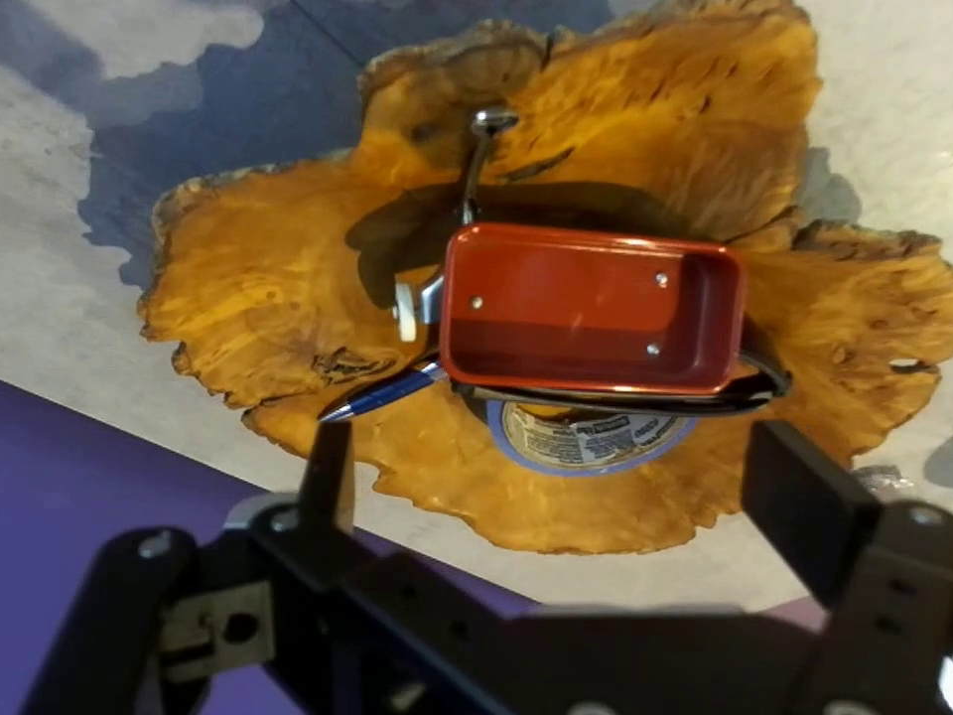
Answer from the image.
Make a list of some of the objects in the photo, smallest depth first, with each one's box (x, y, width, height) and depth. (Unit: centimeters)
- red metal tray: [440, 222, 305, 174], 23.8 cm
- blue pen: [320, 358, 127, 64], 27.6 cm
- blue tape roll: [485, 401, 211, 77], 33.7 cm

